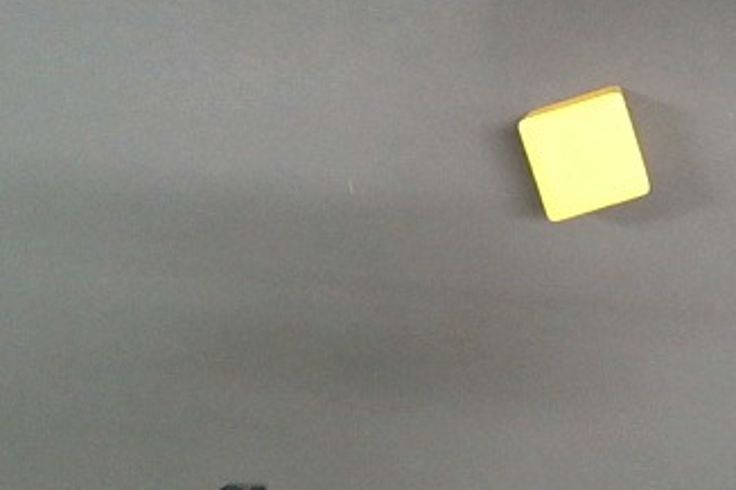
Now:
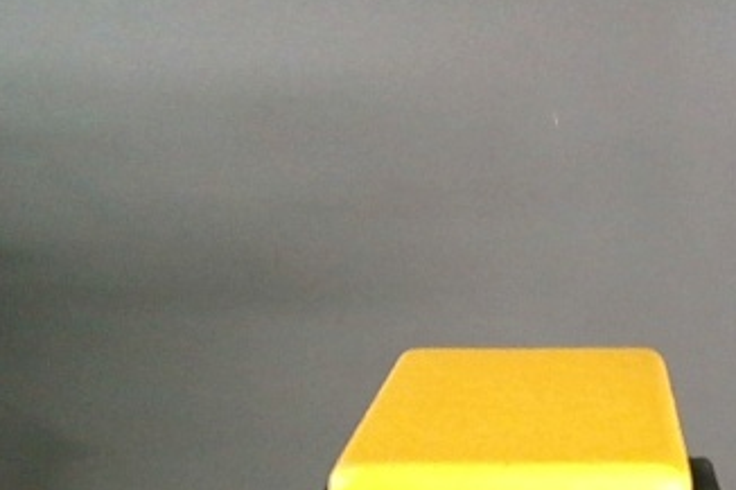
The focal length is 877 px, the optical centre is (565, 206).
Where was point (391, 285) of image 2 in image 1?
[172, 352]
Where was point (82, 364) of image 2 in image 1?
out of view
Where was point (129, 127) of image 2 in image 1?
out of view
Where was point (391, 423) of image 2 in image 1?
moved
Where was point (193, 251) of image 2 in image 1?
out of view
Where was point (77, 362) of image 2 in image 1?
out of view
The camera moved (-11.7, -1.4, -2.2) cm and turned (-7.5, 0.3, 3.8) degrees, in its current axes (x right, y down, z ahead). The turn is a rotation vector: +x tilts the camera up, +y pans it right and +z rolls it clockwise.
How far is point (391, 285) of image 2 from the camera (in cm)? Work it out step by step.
Same point in image 1: (172, 352)
Lens distortion: small
Corrected for the turn = (172, 352) rotated by (7.5, -0.3, -3.8) degrees = (179, 262)
Shift in x = 179 - 391 = -212 px
Pixels from centre = 179 - 565 = -386 px
Depth = (focal length * move right - pixels from centre * move ahead) / shift = (877 * (-11.7) - (-386) * (-2.2)) / (-212) = (-10260.9 - 849.2) / (-212) = -11110.1 / (-212) = 52.4 cm
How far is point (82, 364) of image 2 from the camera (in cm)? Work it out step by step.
Same point in image 1: out of view, so can't triangulate
Estimated depth: about 53.6 cm
